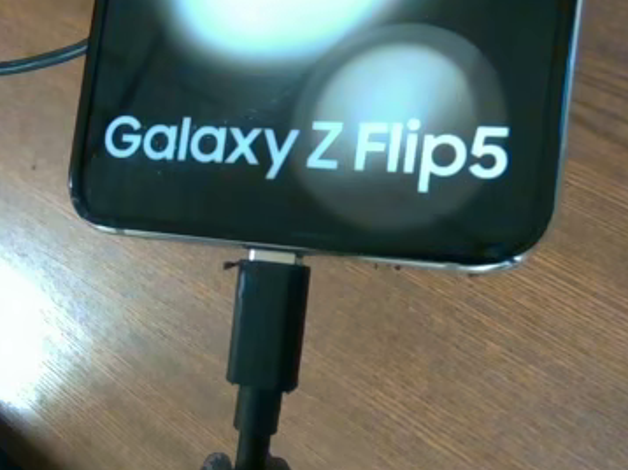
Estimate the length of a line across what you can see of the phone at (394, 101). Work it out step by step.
Actual size: about 7.2 cm
Edges: (87, 67), (566, 120)
Size in pixels = sqrt((566 - 87)^2 + (120 - 67)^2) = 482 px
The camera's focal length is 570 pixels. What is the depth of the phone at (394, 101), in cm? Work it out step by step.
Depth = focal length * actual size / size in pixels = 570 * 7.2 / 482 = 8.5 cm
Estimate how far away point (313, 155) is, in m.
0.08
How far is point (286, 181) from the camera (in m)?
0.08
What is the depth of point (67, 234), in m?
0.38
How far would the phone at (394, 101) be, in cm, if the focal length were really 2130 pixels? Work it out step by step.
Depth = focal length * actual size / size in pixels = 2130 * 7.2 / 482 = 31.8 cm
